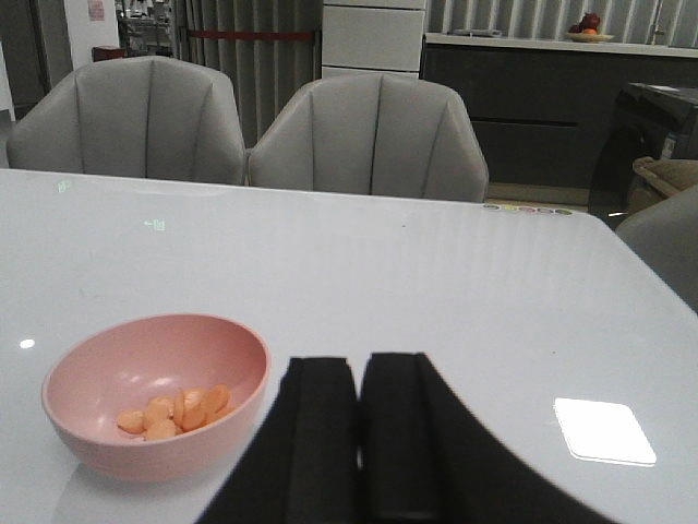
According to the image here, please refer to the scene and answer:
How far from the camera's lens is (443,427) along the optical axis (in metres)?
0.085

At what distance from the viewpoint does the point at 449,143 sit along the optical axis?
42.42 inches

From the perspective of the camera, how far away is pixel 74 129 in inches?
44.52

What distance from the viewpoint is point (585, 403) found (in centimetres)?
43.4

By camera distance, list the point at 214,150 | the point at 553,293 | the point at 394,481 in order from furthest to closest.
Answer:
1. the point at 214,150
2. the point at 553,293
3. the point at 394,481

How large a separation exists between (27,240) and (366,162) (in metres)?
0.685

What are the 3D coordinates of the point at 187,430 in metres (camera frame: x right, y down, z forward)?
(-0.108, 0.124, 0.370)

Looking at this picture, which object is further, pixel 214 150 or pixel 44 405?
pixel 214 150

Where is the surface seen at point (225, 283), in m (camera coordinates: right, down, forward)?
(-0.133, 0.038, 0.596)

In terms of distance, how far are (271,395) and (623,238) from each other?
0.598 metres

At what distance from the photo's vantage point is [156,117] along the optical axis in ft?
3.834

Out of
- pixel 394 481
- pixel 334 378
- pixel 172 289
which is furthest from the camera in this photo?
pixel 172 289

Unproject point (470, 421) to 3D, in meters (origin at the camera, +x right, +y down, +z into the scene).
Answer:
(0.020, 0.028, 0.087)

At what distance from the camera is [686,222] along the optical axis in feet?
2.389

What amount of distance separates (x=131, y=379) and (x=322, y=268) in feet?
0.969

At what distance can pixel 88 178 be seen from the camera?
93.8cm

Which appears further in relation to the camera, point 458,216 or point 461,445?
point 458,216

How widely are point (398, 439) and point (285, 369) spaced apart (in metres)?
0.383

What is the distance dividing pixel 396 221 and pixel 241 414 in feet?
1.742

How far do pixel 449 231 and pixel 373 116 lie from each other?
1.555 ft

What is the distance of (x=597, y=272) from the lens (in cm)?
67.1

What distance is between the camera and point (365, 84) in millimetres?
1173

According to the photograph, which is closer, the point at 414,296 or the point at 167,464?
the point at 167,464
